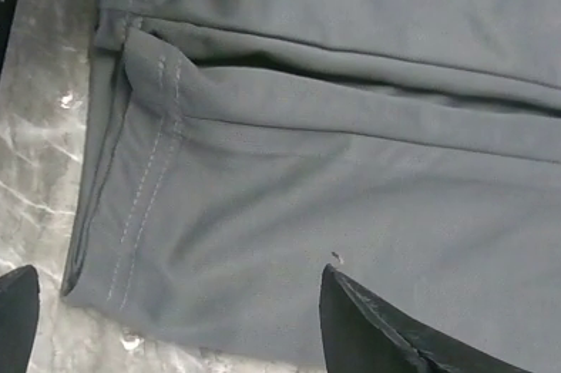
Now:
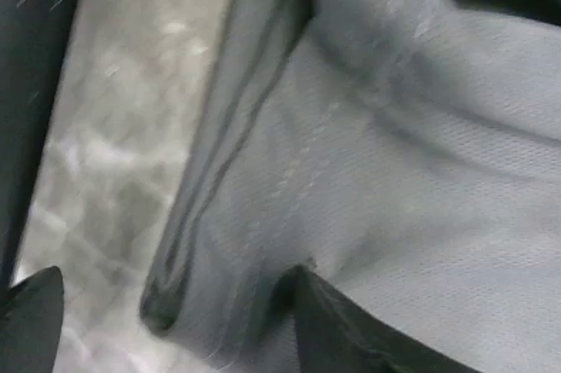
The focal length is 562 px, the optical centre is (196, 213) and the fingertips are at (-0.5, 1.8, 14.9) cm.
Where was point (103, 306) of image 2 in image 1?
[33, 241]
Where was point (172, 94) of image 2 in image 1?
[70, 88]
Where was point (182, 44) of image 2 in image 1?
[73, 58]
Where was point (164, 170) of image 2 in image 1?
[69, 136]
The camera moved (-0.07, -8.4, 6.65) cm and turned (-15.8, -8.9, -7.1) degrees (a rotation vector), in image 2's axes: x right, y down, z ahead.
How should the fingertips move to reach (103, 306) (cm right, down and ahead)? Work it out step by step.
Match in image 1: (33, 241)
Lens distortion: small
Corrected for the turn = (33, 241) rotated by (15.8, 8.9, 7.1) degrees = (129, 70)
Shift in y = 70 - 306 = -236 px
Pixels from centre = 70 - 213 = -143 px
Depth = (focal length * move down - pixels from centre * move ahead) / shift = (562 * (-8.4) - (-143) * 6.65) / (-236) = (-4720.8 - (-950.95)) / (-236) = -3769.85 / (-236) = 16.0 cm
Right of the camera = (x - centre x) * depth / focal length = (103 - 196) * 16.0 / 562 = -2.6 cm
Down from the camera = (y - centre y) * depth / focal length = (306 - 213) * 16.0 / 562 = 2.6 cm
From the fingertips = (right, down, depth) - fingertips = (-2.6, 2.6, 16.0) - (-0.5, 1.8, 14.9) = (-2.1, 0.8, 1.1) cm
If I closed now, would that point be between the fingertips? maybe
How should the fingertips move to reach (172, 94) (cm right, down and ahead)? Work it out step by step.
Match in image 1: (70, 88)
Lens distortion: small
Corrected for the turn = (70, 88) rotated by (15.8, 8.9, 7.1) degrees = (179, -96)
Shift in y = -96 - 94 = -190 px
Pixels from centre = -96 - 213 = -309 px
Depth = (focal length * move down - pixels from centre * move ahead) / shift = (562 * (-8.4) - (-309) * 6.65) / (-190) = (-4720.8 - (-2054.85)) / (-190) = -2665.95 / (-190) = 14.0 cm
Right of the camera = (x - centre x) * depth / focal length = (172 - 196) * 14.0 / 562 = -0.6 cm
Down from the camera = (y - centre y) * depth / focal length = (94 - 213) * 14.0 / 562 = -3.0 cm
From the fingertips = (right, down, depth) - fingertips = (-0.6, -3.0, 14.0) - (-0.5, 1.8, 14.9) = (-0.1, -4.8, -0.9) cm
If I closed now, would that point be between the fingertips? no
